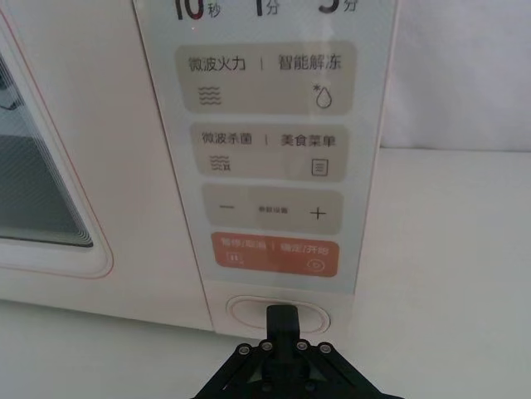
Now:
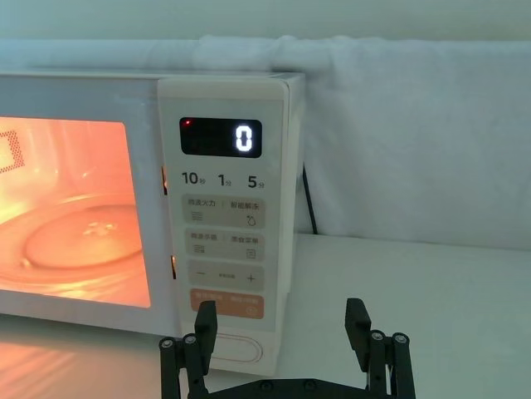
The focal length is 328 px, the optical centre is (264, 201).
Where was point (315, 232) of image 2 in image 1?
hidden
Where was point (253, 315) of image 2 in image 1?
[319, 272]
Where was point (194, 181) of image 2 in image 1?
[196, 13]
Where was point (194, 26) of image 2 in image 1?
out of view
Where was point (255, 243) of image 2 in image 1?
[329, 147]
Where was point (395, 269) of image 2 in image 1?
[486, 188]
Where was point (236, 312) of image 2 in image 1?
[289, 268]
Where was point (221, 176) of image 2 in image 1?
out of view
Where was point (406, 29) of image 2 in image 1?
out of view
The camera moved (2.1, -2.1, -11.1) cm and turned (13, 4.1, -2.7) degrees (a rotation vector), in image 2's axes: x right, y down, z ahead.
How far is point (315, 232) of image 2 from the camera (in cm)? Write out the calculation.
Same point in image 1: hidden, so can't triangulate
Depth by eye ~ 55.2 cm
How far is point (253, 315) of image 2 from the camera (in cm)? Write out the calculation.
Same point in image 1: (319, 272)
Lens distortion: small
Without the rotation = (319, 272) rotated by (-13, -4.1, 2.7) degrees = (293, 357)
Parallax in y = 357 - 315 = 42 px
Pixels from centre = 357 - 201 = 156 px
Depth = (focal length * move down - pixels from centre * move ahead) / parallax = (328 * (-2.1) - 156 * (-11.1)) / 42 = (-688.8 - (-1731.6)) / 42 = 1042.8 / 42 = 24.8 cm
